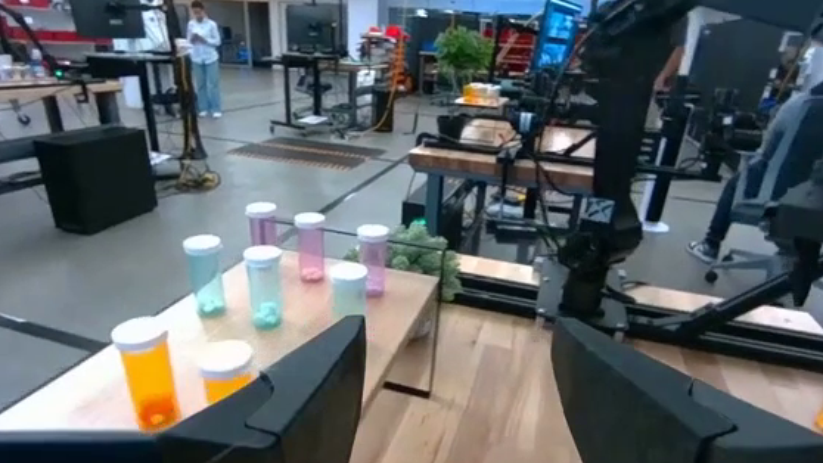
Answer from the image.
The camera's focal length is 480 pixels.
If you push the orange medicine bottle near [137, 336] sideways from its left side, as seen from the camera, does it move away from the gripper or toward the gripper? toward the gripper
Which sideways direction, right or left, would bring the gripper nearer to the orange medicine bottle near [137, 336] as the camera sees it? left
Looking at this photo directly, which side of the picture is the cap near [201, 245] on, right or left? left
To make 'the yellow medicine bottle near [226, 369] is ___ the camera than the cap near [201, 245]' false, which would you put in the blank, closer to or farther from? farther from
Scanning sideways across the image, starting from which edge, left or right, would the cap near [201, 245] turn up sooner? left
